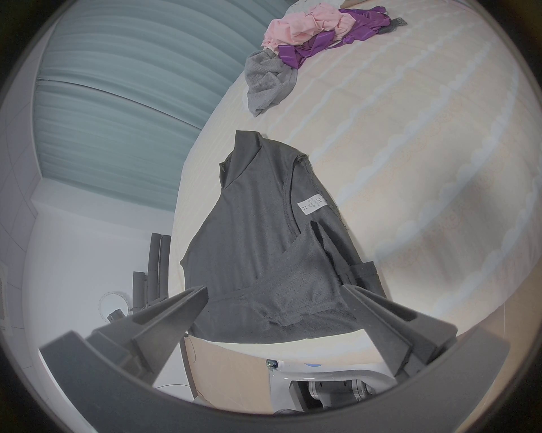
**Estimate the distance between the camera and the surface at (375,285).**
0.11m

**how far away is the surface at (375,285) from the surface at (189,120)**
1.80m

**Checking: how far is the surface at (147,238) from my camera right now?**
1.93m

